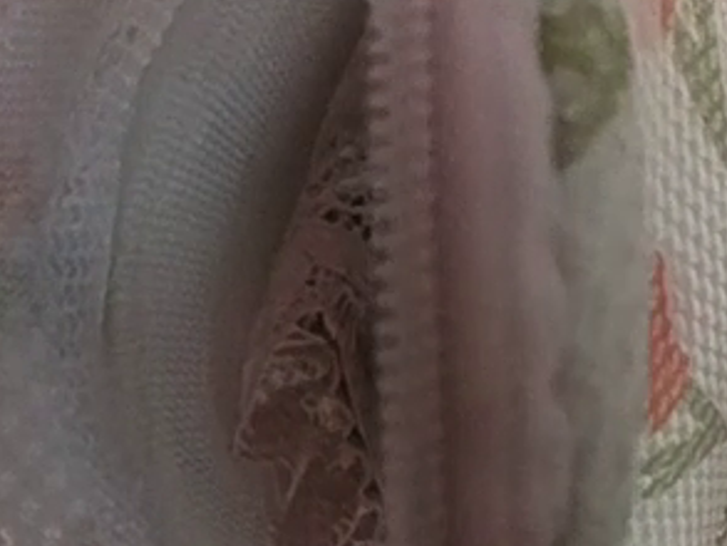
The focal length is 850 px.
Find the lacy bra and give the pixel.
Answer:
(318, 438)

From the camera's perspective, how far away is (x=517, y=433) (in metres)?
0.053

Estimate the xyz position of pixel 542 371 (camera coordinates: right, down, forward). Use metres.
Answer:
(0.011, 0.006, 0.053)

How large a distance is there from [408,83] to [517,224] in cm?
1.1

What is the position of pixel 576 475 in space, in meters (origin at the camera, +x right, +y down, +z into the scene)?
(0.014, 0.013, 0.054)

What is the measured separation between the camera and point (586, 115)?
0.054 metres

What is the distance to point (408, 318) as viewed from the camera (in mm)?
54

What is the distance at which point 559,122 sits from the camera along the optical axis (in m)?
0.054

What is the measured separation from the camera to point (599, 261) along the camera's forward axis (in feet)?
0.178

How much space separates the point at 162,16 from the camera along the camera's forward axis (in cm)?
8.3

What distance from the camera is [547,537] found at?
54 millimetres

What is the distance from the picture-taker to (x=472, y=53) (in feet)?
0.173
